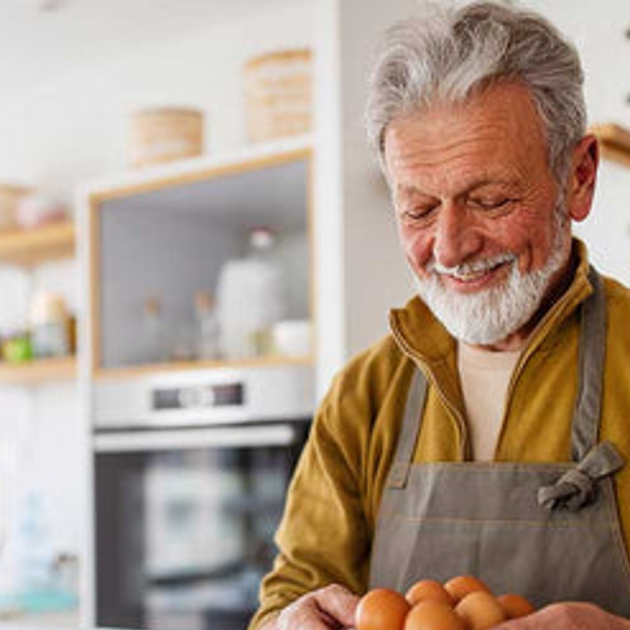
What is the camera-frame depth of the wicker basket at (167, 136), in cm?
318.9
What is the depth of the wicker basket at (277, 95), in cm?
298.0
